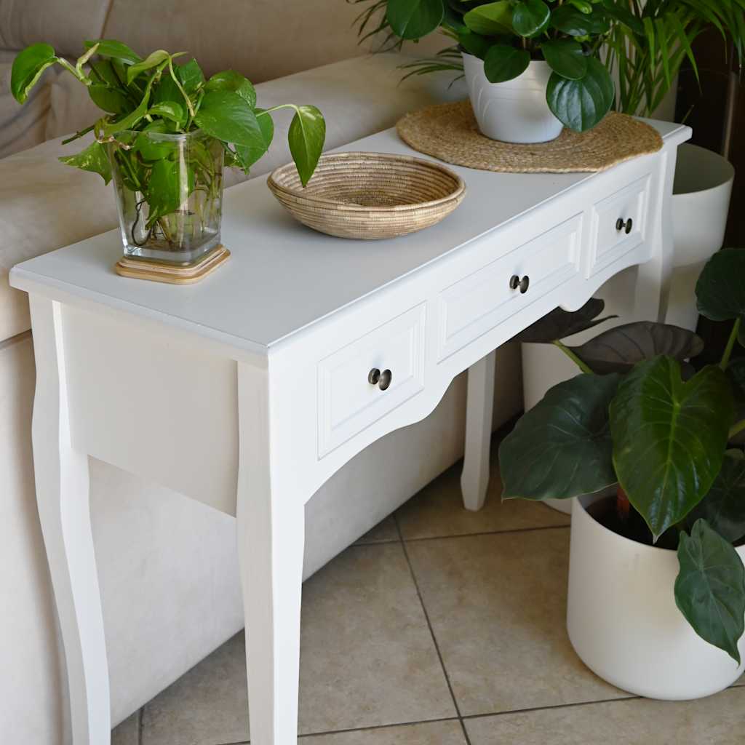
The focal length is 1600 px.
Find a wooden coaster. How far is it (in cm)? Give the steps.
Position in the image: (174, 270)
Edge pixels: (117, 273), (228, 257)
Size in the image = sqrt((228 - 117)**2 + (273 - 257)**2) = 112 px
Physical size ~ 11.8 cm
Depth = focal length * physical size / size in the image = 1600 * 11.8 / 112 = 168.6 cm
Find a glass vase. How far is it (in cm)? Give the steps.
Position in the image: (168, 193)
Edge pixels: (156, 131), (180, 264)
Size in the image = sqrt((180 - 156)**2 + (264 - 131)**2) = 135 px
Physical size ~ 13.9 cm
Depth = focal length * physical size / size in the image = 1600 * 13.9 / 135 = 164.7 cm
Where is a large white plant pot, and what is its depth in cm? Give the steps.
Position in the image: (512, 103)
Edge pixels: (463, 70), (560, 132)
Size in the image = sqrt((560 - 463)**2 + (132 - 70)**2) = 115 px
Physical size ~ 15.2 cm
Depth = focal length * physical size / size in the image = 1600 * 15.2 / 115 = 211.5 cm
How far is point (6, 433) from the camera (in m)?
1.799
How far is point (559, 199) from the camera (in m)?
1.959
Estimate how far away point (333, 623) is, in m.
2.365
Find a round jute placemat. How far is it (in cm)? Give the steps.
Position in the image: (522, 158)
Edge pixels: (399, 134), (660, 148)
Size in the image = sqrt((660 - 399)**2 + (148 - 134)**2) = 261 px
Physical size ~ 35.0 cm
Depth = focal length * physical size / size in the image = 1600 * 35.0 / 261 = 214.6 cm
